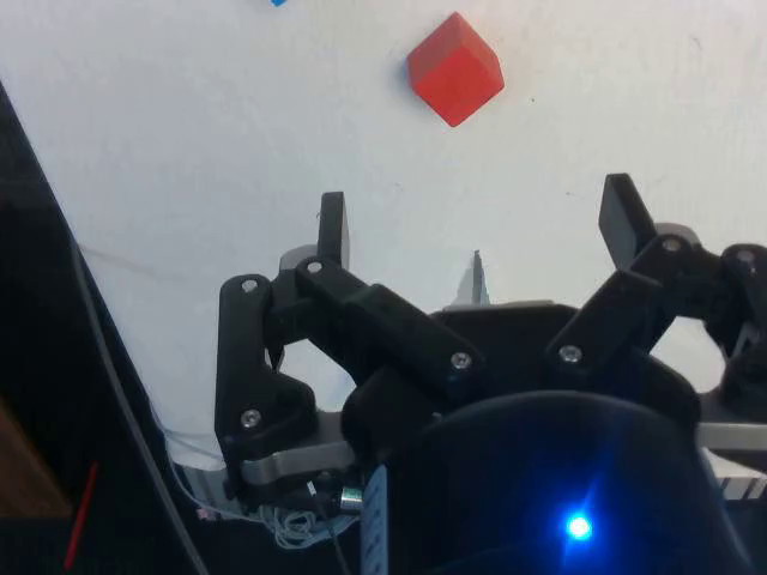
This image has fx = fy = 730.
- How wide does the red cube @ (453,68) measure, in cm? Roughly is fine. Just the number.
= 6
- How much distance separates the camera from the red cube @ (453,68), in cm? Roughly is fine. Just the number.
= 51
